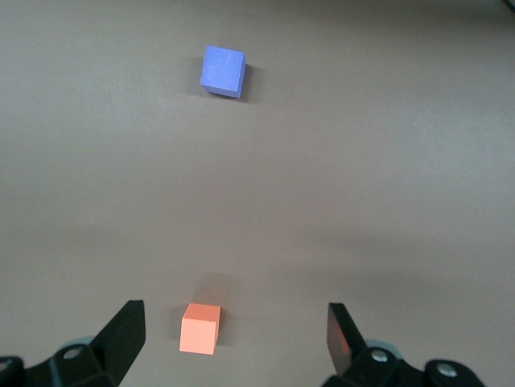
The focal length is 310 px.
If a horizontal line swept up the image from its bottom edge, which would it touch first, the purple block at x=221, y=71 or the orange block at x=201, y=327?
the orange block
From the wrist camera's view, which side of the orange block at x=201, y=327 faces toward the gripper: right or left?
right
